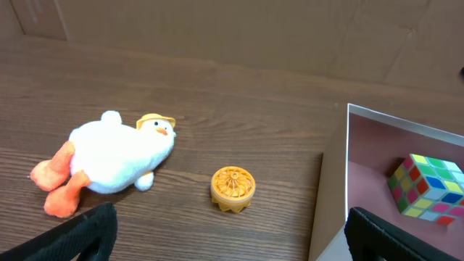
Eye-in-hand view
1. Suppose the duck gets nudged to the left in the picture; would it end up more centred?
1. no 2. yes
1.
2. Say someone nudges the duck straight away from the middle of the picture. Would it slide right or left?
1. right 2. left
2.
